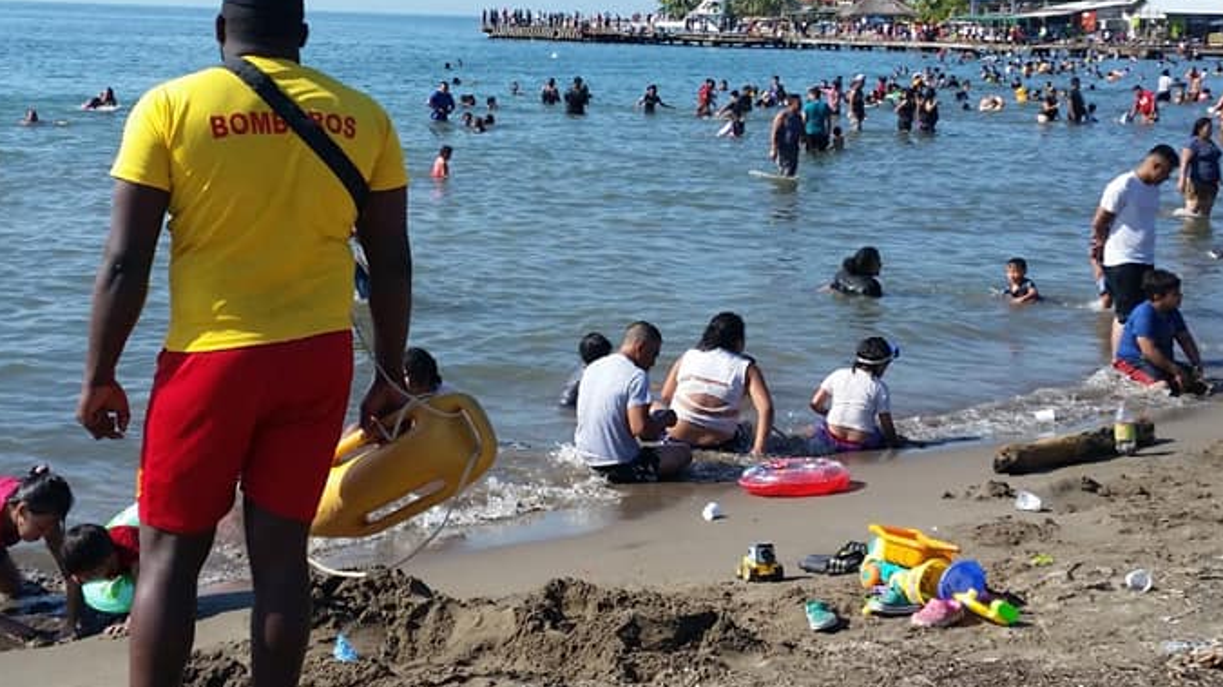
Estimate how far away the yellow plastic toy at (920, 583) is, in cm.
534.4
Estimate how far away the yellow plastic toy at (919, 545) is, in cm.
573.0
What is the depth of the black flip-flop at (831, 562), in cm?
616.0
